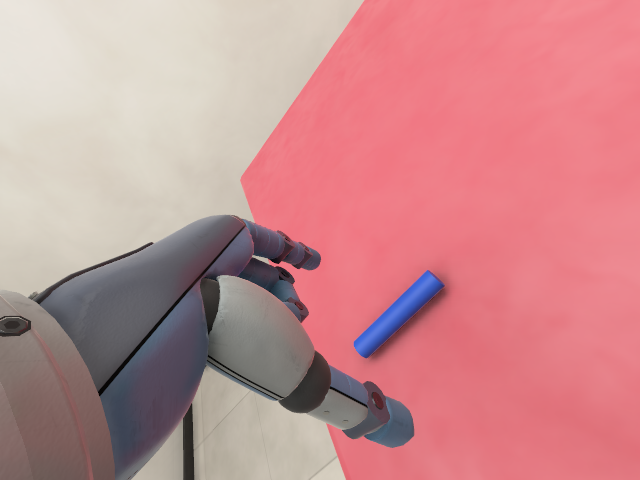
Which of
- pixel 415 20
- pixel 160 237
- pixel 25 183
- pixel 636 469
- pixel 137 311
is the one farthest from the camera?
pixel 160 237

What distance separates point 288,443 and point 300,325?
141.6cm

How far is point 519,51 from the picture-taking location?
234 millimetres

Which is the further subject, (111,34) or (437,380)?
(111,34)

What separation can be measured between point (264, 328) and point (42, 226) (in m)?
1.571

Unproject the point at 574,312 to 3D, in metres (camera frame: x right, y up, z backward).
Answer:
(0.133, -0.038, -0.152)

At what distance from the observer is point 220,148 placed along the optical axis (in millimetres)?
1252

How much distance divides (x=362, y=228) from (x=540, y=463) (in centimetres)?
19.8

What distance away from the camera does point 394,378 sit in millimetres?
206

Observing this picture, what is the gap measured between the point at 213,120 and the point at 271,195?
913 mm

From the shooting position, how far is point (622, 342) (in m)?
0.136

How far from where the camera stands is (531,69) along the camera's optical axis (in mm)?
221

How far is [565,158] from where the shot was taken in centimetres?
18.2

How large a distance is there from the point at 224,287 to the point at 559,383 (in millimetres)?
172

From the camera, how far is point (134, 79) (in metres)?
1.016

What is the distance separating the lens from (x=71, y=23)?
88.6cm

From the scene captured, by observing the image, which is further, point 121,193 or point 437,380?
point 121,193

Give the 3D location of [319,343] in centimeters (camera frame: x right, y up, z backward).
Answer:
(0.0, -9.6, -26.8)

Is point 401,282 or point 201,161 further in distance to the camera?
point 201,161

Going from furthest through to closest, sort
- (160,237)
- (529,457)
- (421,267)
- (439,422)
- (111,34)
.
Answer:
(160,237)
(111,34)
(421,267)
(439,422)
(529,457)

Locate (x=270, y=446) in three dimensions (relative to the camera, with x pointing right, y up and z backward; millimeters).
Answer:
(-220, -919, -1289)

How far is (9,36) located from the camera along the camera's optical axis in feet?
2.812

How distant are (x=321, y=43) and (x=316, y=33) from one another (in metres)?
0.039
